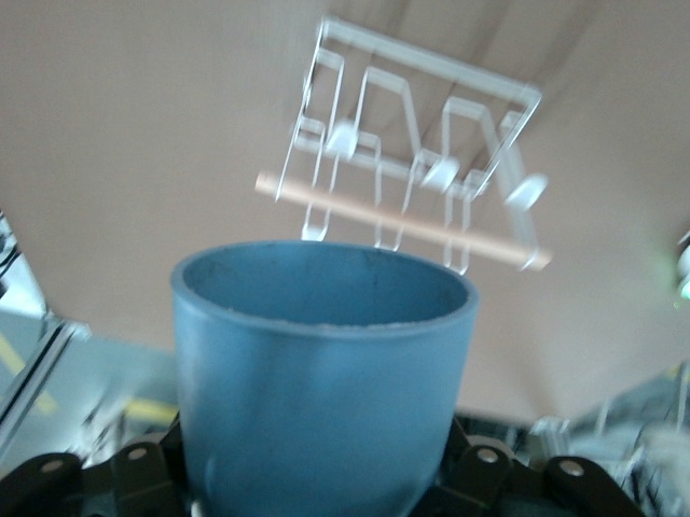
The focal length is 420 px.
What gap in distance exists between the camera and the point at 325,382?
3.11 inches

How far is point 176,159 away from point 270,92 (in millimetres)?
163

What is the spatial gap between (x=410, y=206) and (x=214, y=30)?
299 mm

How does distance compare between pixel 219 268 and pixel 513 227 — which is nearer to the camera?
pixel 219 268

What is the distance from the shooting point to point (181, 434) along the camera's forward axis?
4.32 inches

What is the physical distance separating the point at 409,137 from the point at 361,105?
0.066m

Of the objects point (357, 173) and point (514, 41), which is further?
point (357, 173)

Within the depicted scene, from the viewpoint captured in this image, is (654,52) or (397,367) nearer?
(397,367)

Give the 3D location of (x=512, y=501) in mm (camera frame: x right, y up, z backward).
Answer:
(40, -58, -101)

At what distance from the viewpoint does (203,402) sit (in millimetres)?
90

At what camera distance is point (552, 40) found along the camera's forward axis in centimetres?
38.4

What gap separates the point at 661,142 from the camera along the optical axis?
450 mm

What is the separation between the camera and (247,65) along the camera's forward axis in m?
0.425

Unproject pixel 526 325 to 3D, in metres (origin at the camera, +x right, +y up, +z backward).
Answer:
(0.312, -0.110, -0.728)

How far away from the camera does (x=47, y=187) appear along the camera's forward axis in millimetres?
578

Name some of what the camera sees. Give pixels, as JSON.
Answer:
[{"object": "cup holder", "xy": [421, 183]}]

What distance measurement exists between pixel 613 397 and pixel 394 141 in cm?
79.7

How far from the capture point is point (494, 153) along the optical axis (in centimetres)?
47.7
